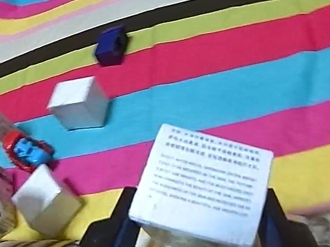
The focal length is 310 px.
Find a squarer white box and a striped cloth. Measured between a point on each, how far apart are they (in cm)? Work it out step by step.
Squarer white box: pixel (203, 192), depth ≈ 9.5 cm
Striped cloth: pixel (295, 42), depth ≈ 30.4 cm
Gap across the image ≈ 14.1 cm
Depth gap = 30.4 − 9.5 = 20.9 cm
Total distance = √(gap across the image² + depth gap²) = √(14.1² + 20.9²) = 25.2 cm
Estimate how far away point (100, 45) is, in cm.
34.0
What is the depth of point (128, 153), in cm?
26.7
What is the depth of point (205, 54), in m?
0.324
